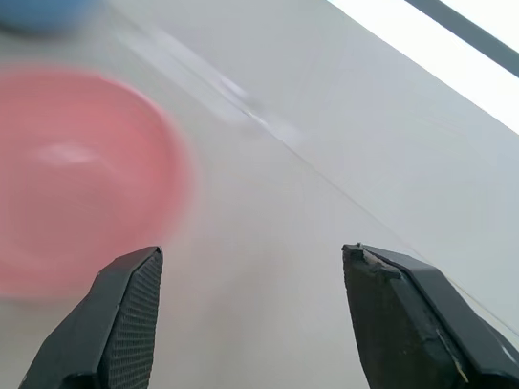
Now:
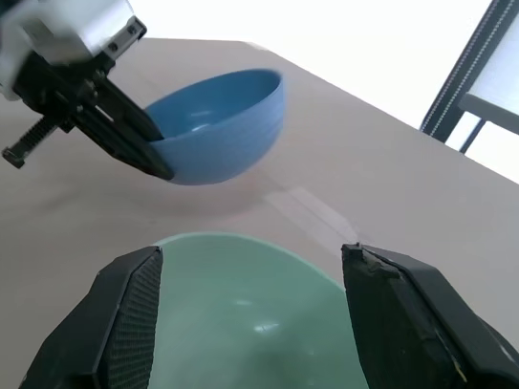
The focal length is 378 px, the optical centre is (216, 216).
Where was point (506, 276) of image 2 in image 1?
[331, 102]
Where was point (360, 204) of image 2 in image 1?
[207, 36]
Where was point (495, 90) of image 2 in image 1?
out of view
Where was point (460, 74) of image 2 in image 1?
out of view
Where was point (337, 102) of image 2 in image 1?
out of view
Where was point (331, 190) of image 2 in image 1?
[177, 21]
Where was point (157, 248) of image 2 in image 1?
on the gripper
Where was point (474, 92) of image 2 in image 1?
out of view
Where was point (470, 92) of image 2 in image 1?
out of view
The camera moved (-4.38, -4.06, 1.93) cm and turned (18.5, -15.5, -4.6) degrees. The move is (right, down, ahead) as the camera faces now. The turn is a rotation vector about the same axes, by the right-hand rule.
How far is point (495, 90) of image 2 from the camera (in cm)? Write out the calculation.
Same point in image 1: out of view, so can't triangulate
Depth ≈ 84.5 cm
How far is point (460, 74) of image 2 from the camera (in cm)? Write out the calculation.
Same point in image 1: out of view, so can't triangulate
Depth ≈ 85.7 cm
